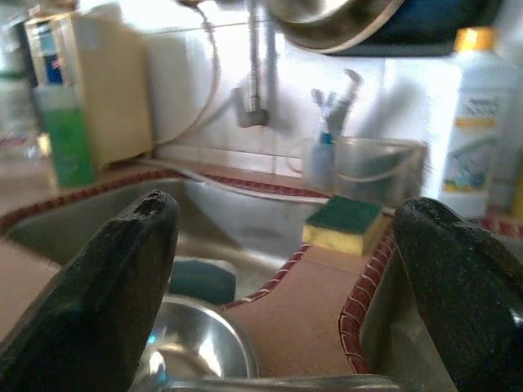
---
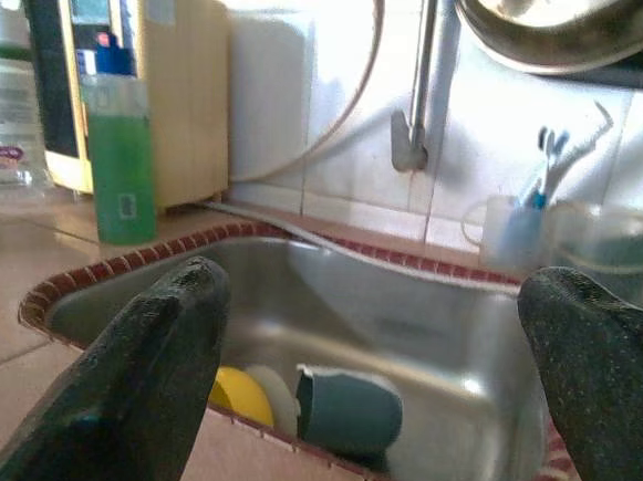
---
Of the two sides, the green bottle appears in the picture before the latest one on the left.
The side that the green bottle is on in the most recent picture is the left.
